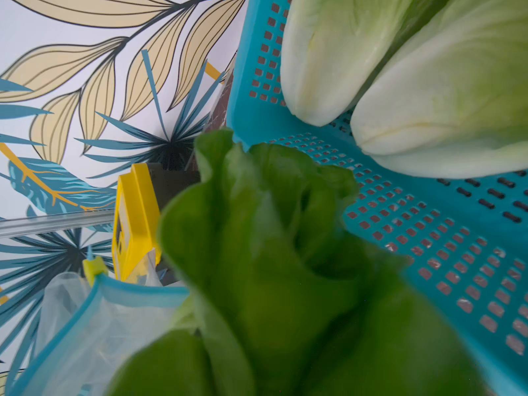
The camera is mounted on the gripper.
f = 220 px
Operator: Robot self-check: advance 0.033 m in gripper direction; still short of the teal plastic basket at x=486, y=236? (yes/no)
Robot: Yes
Operator: hmm, the teal plastic basket at x=486, y=236... left of my hand or right?
Robot: right
